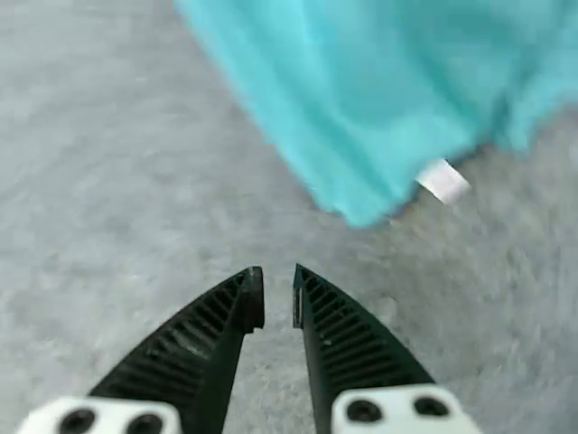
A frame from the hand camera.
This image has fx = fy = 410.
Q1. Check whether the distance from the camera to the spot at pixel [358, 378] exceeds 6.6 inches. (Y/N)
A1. N

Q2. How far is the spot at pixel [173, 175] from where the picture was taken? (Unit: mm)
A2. Depth: 188 millimetres.

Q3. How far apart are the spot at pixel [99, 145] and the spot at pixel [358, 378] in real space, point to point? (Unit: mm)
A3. ~153 millimetres

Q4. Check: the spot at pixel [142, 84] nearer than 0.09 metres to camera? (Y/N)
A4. N

